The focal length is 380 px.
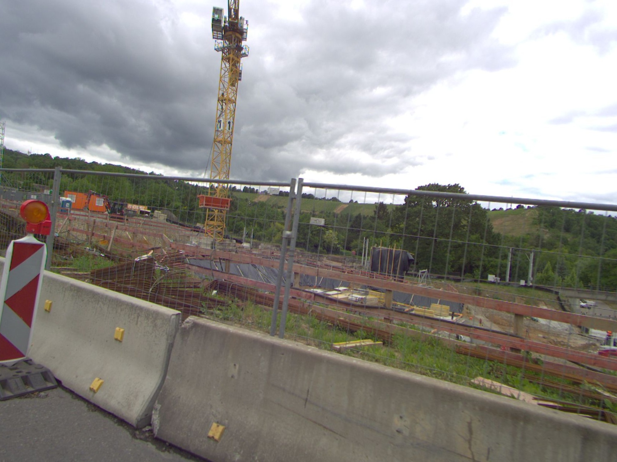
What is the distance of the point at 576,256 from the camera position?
240cm

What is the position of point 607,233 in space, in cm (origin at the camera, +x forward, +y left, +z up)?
(240, -180, -2)

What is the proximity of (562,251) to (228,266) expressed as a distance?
24.0 ft

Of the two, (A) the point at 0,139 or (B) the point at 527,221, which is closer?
(B) the point at 527,221

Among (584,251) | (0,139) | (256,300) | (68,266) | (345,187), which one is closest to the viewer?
(584,251)

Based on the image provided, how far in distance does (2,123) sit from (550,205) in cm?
4805

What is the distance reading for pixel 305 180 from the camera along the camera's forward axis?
3000mm

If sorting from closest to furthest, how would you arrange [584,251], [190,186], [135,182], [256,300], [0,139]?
[584,251]
[190,186]
[135,182]
[256,300]
[0,139]

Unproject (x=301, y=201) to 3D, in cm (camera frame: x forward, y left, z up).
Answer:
(311, 6, 24)

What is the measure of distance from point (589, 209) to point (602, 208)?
0.20ft

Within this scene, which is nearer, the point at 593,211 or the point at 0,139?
the point at 593,211

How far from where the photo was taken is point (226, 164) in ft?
155

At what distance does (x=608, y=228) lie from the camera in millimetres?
2404

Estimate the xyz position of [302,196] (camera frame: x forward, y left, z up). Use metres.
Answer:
(3.11, 0.06, 0.27)

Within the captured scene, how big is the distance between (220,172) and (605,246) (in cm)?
4635

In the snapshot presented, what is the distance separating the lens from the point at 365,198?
2.93 metres

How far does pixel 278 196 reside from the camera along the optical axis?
3236 mm

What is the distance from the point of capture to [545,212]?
2.53 metres

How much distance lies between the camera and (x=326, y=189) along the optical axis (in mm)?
3044

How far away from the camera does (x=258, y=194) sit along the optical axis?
3.25m

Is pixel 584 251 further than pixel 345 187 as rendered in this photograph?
No

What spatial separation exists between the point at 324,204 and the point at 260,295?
5.61 m

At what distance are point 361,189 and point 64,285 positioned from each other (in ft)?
24.0
